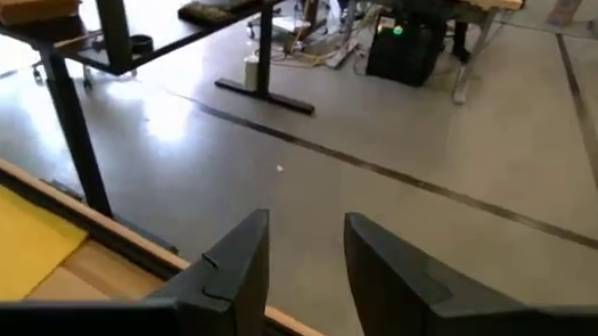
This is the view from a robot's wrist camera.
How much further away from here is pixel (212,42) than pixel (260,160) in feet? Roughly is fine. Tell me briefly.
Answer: It's 4 feet farther away.
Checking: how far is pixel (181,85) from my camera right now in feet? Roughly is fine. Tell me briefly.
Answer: Approximately 9 feet.
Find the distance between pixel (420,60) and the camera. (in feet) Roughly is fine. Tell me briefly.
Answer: Its depth is about 10 feet.
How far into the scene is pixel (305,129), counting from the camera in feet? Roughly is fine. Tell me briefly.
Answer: Around 8 feet.
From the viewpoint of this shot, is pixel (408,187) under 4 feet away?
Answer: no
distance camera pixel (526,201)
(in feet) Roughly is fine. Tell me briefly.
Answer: It's about 7 feet away.
